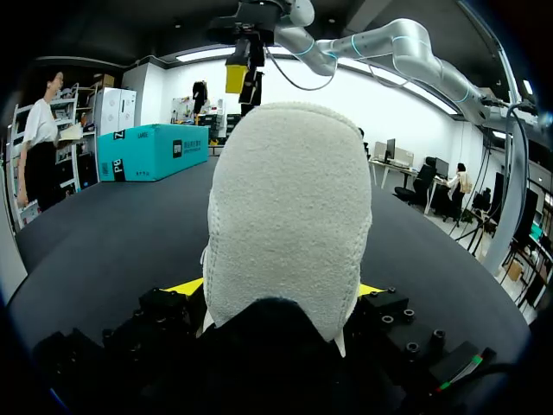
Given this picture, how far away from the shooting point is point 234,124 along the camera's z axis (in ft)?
8.470

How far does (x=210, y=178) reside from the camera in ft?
1.521

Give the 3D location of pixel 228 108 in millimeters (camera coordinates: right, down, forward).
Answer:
(-826, -1854, 2819)

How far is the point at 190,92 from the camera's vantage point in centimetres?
268.8

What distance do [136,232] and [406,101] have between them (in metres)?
4.407

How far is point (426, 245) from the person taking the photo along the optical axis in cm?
21.5

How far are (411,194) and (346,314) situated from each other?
10.194 ft

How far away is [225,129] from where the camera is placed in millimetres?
2714

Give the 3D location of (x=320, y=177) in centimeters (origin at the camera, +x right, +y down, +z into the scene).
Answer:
(1.5, -1.1, 5.8)

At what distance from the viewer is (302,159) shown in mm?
58

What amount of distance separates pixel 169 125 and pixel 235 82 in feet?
1.187

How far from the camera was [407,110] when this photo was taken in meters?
2.598

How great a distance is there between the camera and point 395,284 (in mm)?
143

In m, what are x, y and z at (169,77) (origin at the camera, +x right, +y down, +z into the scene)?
(-2.167, -2.781, 2.521)

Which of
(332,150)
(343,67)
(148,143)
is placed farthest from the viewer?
(343,67)

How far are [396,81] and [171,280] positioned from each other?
413.8 centimetres

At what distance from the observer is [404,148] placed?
292.5 centimetres

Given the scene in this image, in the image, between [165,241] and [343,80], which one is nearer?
[165,241]

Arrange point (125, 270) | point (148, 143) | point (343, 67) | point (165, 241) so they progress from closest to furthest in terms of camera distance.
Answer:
1. point (125, 270)
2. point (165, 241)
3. point (148, 143)
4. point (343, 67)

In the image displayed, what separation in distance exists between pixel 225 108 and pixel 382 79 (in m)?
3.099

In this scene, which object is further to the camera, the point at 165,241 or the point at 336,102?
the point at 336,102

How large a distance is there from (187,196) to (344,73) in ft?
11.879
